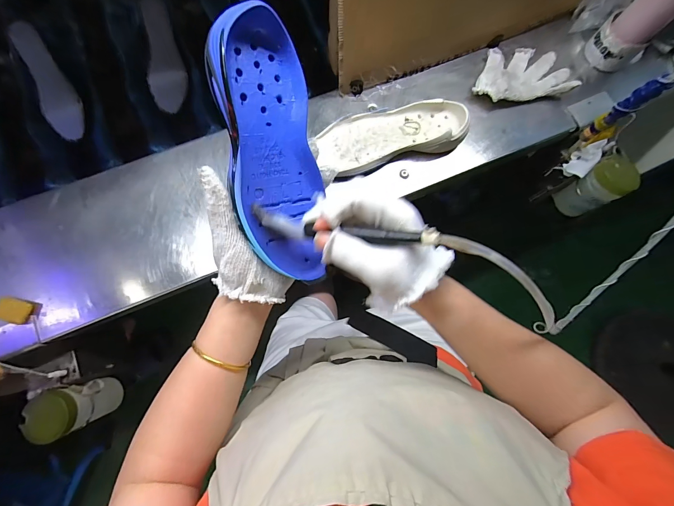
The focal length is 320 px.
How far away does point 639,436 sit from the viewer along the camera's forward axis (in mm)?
238

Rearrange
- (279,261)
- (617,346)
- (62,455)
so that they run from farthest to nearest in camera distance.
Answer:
(617,346)
(62,455)
(279,261)

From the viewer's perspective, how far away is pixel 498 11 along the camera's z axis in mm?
575

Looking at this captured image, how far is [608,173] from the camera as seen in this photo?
1.957ft

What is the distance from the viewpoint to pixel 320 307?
0.721 m

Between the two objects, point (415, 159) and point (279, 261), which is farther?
point (415, 159)

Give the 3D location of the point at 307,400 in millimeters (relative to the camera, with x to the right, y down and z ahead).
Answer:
(-22, 111, 244)

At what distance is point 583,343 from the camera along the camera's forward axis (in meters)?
1.257

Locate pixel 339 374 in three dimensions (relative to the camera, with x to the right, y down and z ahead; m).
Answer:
(0.002, 0.103, 0.274)

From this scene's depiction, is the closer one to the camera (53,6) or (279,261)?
(279,261)

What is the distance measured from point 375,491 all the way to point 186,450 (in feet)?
0.651

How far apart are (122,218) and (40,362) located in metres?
0.296

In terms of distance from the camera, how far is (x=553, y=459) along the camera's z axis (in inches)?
8.28

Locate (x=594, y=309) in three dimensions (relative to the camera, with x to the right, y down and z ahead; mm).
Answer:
(1036, 228, 1301)

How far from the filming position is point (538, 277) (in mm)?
1297

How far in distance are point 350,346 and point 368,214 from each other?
257 millimetres

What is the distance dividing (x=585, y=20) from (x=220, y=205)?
2.526 ft

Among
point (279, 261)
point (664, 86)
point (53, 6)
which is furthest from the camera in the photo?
point (53, 6)

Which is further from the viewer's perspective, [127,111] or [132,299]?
[127,111]

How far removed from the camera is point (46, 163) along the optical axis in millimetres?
590

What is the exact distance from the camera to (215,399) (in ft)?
1.005

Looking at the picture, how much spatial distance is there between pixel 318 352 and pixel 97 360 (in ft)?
1.447

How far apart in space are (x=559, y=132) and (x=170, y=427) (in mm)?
740
